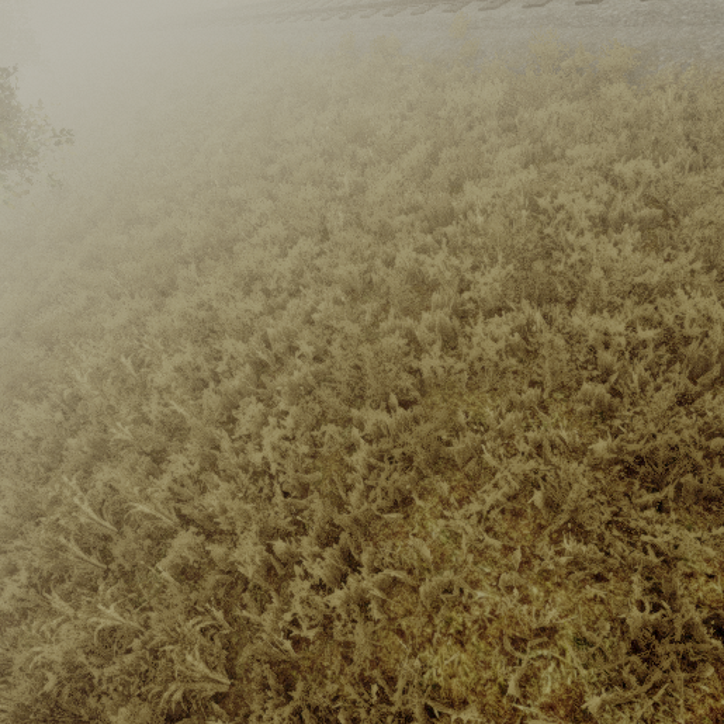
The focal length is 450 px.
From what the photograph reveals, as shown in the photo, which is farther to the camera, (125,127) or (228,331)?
(125,127)

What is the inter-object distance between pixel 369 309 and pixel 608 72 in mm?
5191

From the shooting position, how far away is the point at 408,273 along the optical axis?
5.63m

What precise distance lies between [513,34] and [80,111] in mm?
20077

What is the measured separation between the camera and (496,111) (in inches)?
310

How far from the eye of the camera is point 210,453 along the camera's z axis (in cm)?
488

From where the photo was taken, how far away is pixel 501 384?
4521 millimetres

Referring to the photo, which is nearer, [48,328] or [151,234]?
[48,328]

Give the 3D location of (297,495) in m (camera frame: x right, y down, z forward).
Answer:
(-0.63, 1.25, 4.34)

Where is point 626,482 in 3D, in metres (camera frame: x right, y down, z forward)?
(2.01, 0.90, 3.68)

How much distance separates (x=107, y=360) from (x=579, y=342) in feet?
19.2

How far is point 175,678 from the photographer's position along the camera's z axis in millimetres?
3169

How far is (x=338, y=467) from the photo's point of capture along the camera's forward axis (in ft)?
14.7

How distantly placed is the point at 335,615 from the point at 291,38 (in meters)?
17.7

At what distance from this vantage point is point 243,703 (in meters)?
3.49

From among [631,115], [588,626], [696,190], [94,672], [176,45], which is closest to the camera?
[588,626]

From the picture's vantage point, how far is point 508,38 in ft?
28.5

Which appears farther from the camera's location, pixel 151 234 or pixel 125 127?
pixel 125 127

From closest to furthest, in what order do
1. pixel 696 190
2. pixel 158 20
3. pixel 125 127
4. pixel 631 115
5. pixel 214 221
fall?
pixel 696 190, pixel 631 115, pixel 214 221, pixel 125 127, pixel 158 20

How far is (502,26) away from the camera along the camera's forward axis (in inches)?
359

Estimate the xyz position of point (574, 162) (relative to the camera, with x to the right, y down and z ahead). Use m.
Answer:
(2.68, -2.56, 5.72)

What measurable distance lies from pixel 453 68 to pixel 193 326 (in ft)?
23.9

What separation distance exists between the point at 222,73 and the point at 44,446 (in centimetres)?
1466
